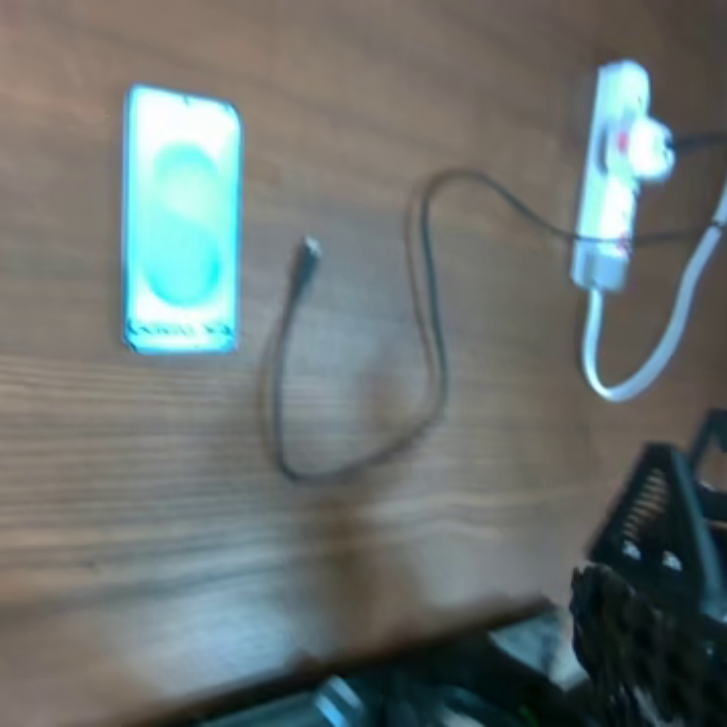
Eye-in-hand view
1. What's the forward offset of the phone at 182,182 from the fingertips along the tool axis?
12.6 in in the pointing direction.
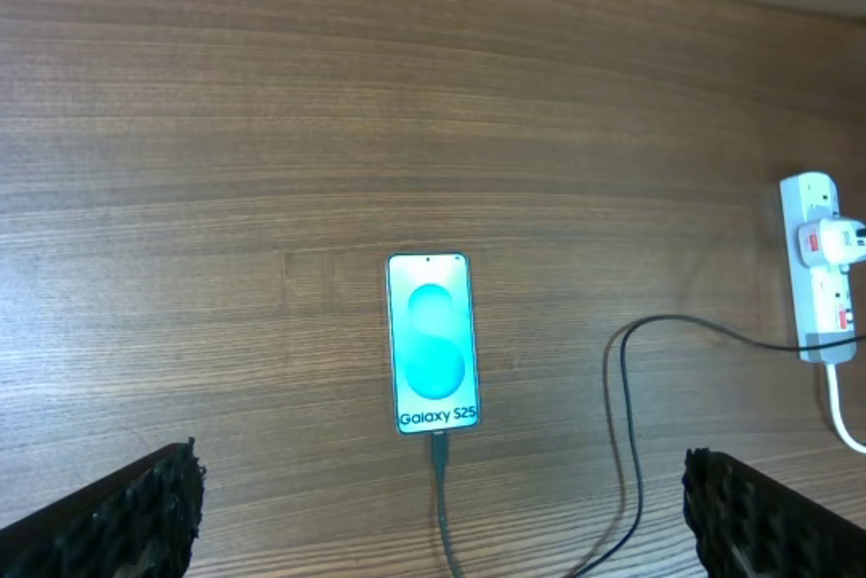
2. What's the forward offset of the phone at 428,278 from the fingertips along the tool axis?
12.8 in in the pointing direction.
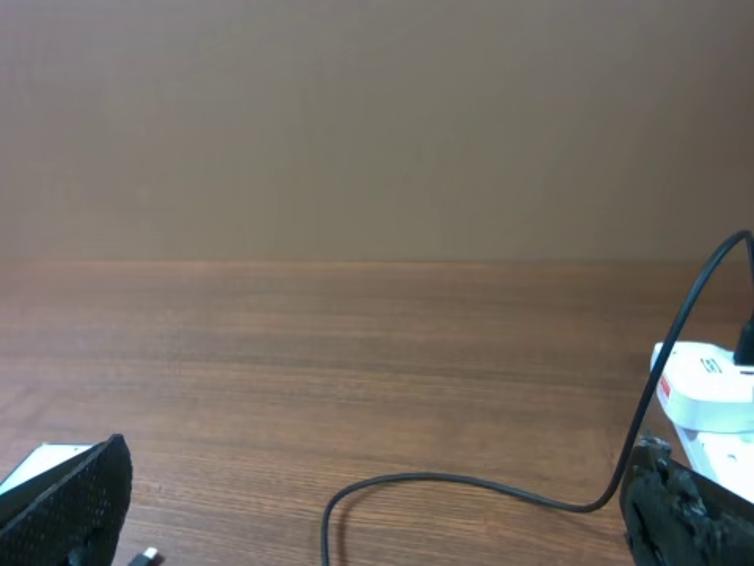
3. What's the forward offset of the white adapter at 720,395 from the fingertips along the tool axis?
6.9 in in the pointing direction.
